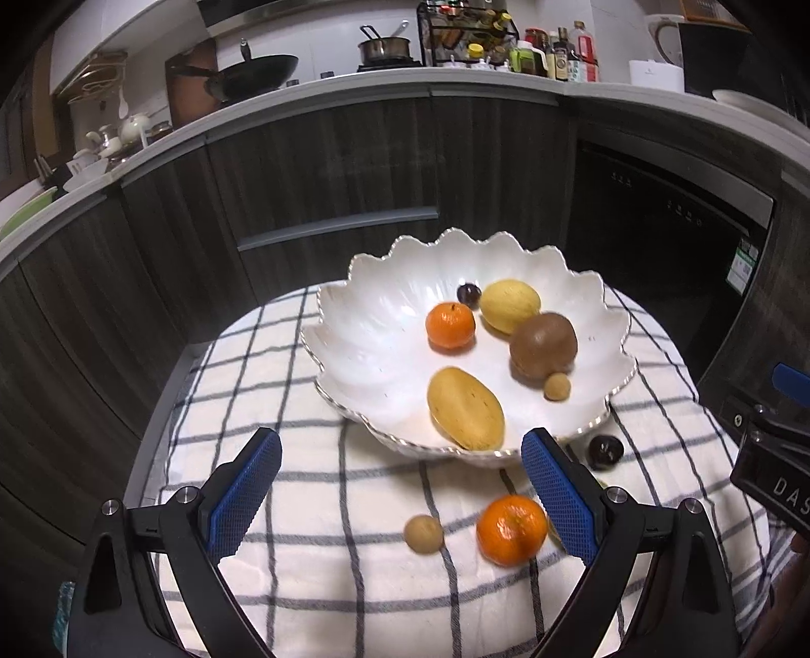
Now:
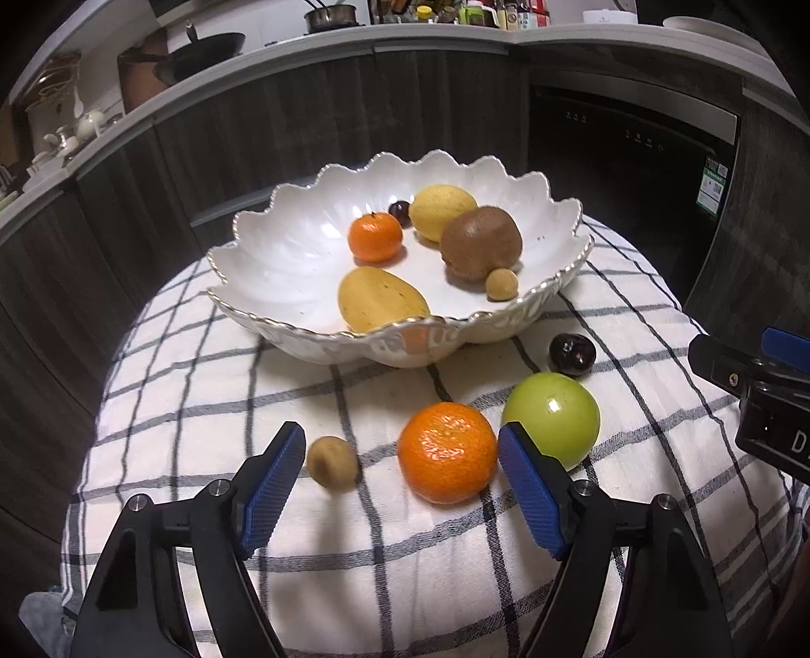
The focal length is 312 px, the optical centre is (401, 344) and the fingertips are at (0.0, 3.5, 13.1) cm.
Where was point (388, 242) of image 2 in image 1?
[464, 334]
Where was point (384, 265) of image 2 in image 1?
[459, 356]
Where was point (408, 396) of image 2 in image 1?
[479, 481]
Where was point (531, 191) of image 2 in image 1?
[587, 290]
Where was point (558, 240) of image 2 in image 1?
[607, 348]
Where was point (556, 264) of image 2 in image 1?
[604, 375]
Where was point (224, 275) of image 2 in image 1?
[319, 359]
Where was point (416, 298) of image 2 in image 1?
[496, 407]
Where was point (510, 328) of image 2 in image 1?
[565, 441]
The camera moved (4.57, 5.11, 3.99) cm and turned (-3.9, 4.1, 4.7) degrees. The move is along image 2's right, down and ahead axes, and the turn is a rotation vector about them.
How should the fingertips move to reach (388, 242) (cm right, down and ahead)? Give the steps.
Match in image 1: (464, 334)
Lens distortion: small
Corrected for the turn = (464, 334) rotated by (3.9, -4.1, -4.7) degrees = (439, 309)
Parallax in y = 309 − 242 = 67 px
Pixels from centre = 309 − 344 = -35 px
Depth = (focal length × move down − pixels from centre × move ahead) ÷ parallax = (312 × 5.11 − (-35) × 3.99) ÷ 67 = (1594.32 − (-139.65)) ÷ 67 = 1733.97 ÷ 67 = 25.9 cm
Right of the camera ≈ -1.1 cm
Down from the camera ≈ -8.7 cm
Offset = (right, down, depth) − fingertips = (-1.1, -8.7, 25.9) − (0.0, 3.5, 13.1) = (-1.1, -12.2, 12.8) cm
If I closed now, would that point be between the fingertips? no
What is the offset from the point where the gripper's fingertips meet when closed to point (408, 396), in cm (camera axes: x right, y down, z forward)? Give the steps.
Match in image 1: (479, 481)
Lens distortion: too large to triangulate
Estimated depth ≈ 18.1 cm
Right of the camera = (x − centre x) × depth ÷ focal length = (408 − 401) × 18.1 ÷ 312 = 0.4 cm
Down from the camera = (y − centre y) × depth ÷ focal length = (396 − 344) × 18.1 ÷ 312 = 3.0 cm
Offset = (right, down, depth) − fingertips = (0.4, 3.0, 18.1) − (0.0, 3.5, 13.1) = (0.4, -0.5, 5.0) cm
If I closed now, would that point be between the fingertips? no
